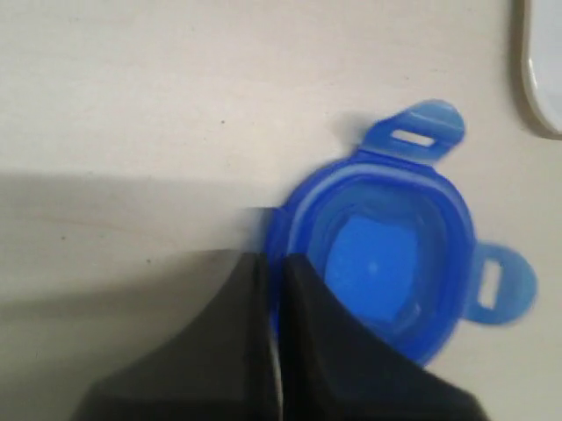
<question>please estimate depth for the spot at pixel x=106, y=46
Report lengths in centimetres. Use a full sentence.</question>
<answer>The range from the camera to the spot at pixel x=106, y=46 is 11.2cm.</answer>
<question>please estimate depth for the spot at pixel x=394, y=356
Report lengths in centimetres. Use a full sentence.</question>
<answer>The range from the camera to the spot at pixel x=394, y=356 is 7.0cm.</answer>
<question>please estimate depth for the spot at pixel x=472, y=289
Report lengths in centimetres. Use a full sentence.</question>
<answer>The range from the camera to the spot at pixel x=472, y=289 is 17.7cm.</answer>
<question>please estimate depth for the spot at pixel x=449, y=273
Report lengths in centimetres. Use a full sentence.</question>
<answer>The range from the camera to the spot at pixel x=449, y=273 is 16.4cm.</answer>
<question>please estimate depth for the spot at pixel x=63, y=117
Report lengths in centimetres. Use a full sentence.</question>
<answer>The range from the camera to the spot at pixel x=63, y=117 is 10.9cm.</answer>
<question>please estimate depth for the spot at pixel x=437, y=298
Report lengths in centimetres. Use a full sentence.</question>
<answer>The range from the camera to the spot at pixel x=437, y=298 is 16.3cm.</answer>
